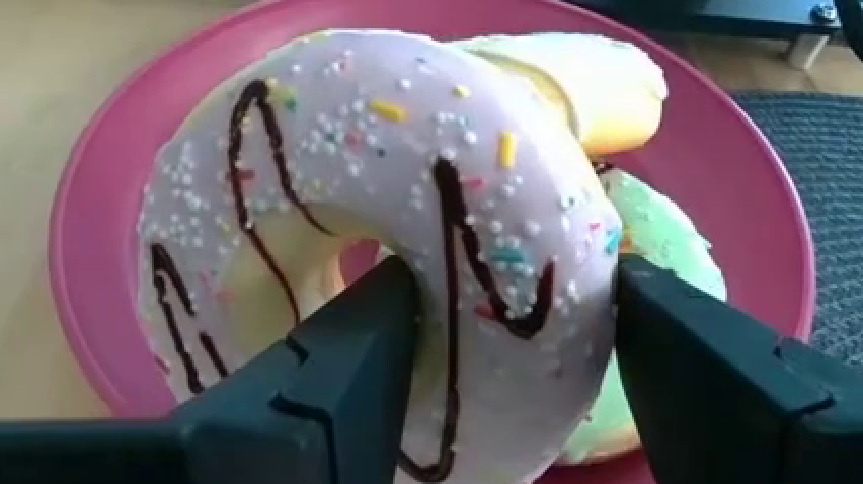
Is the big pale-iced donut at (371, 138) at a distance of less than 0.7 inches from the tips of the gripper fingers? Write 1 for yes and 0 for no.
0
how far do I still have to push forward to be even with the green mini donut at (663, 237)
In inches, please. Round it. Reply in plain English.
In the gripper's forward direction, the gap from the tips to the green mini donut at (663, 237) measures 2 inches.
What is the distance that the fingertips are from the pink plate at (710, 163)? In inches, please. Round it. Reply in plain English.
Distance from the fingertips to the pink plate: 5 inches.
